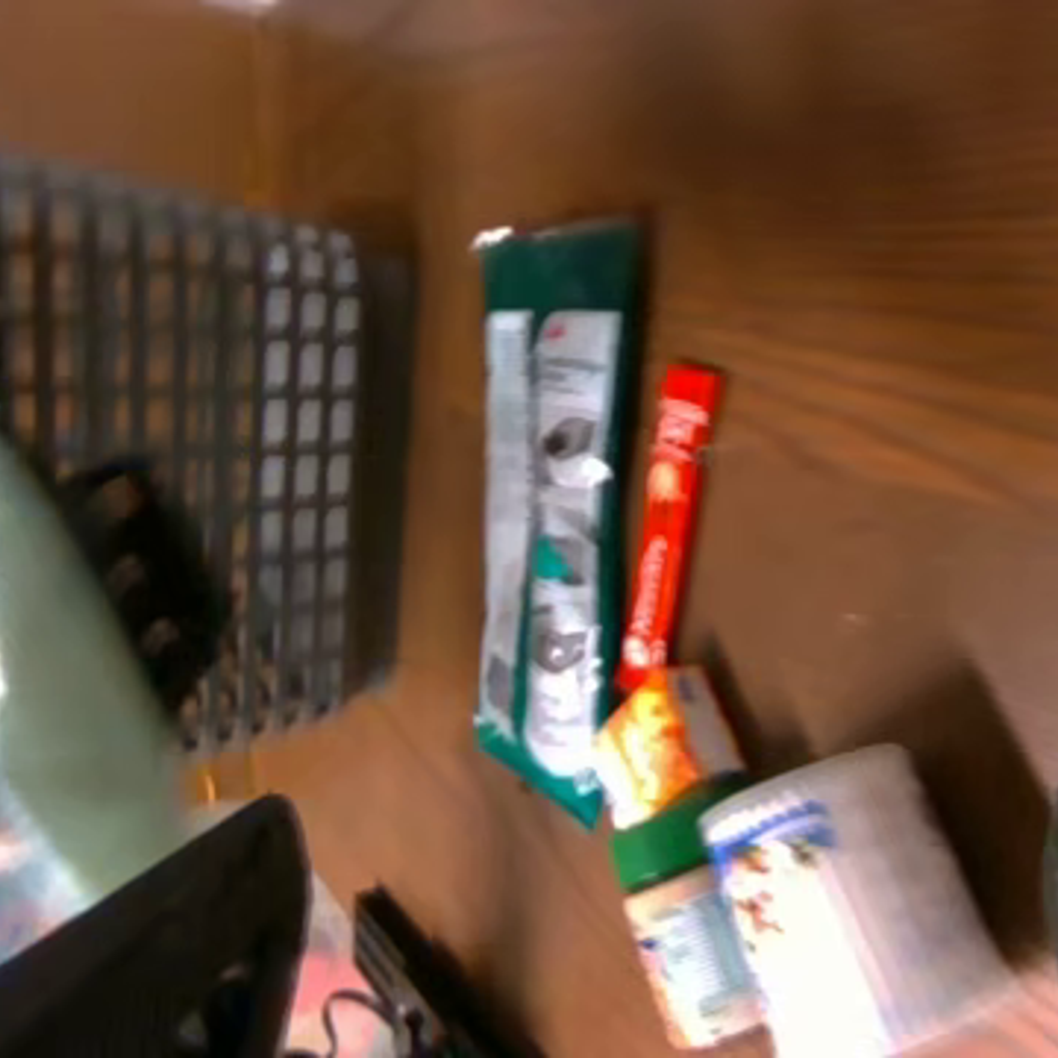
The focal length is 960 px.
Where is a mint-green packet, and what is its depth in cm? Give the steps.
Pixel: (565, 268)
Edge pixels: (554, 797), (561, 227)
Size in pixels = sqrt((561 - 554)**2 + (797 - 227)**2) = 570 px
Actual size ~ 29.6 cm
Distance from the camera = focal length * actual size / size in pixels = 960 * 29.6 / 570 = 49.9 cm
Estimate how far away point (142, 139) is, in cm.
88.8
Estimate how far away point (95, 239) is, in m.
0.508
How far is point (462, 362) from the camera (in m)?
0.600
